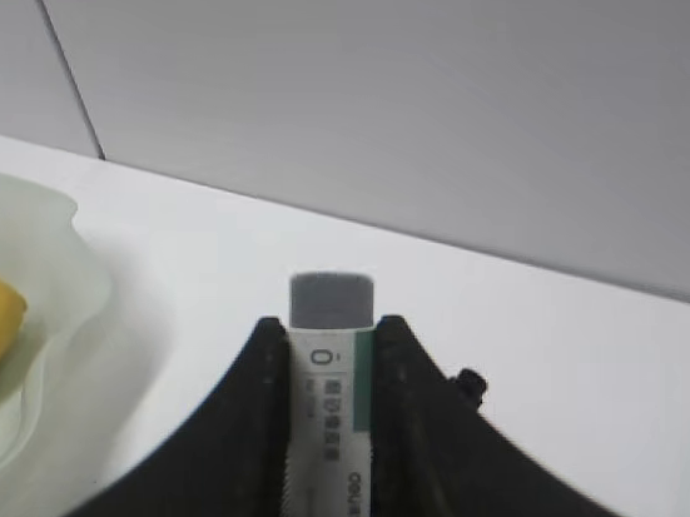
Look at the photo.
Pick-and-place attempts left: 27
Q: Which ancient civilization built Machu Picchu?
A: The Inca
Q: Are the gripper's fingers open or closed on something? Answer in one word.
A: Closed
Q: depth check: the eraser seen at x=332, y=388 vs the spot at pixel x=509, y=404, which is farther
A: Of the eraser seen at x=332, y=388 and the spot at pixel x=509, y=404, the more distant from the viewpoint is the spot at pixel x=509, y=404.
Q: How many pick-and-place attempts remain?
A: 27 attempts
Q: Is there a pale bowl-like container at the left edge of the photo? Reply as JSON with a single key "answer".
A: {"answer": "yes"}
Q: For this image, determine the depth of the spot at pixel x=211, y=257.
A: The scene depth at the spot at pixel x=211, y=257 is 33 centimeters.
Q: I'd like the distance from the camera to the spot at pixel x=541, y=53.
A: From the lens, the spot at pixel x=541, y=53 is about 24 centimeters away.
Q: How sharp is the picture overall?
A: Somewhat soft and blurry
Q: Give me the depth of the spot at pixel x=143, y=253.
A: The spot at pixel x=143, y=253 has a depth from the camera of 33 centimeters.
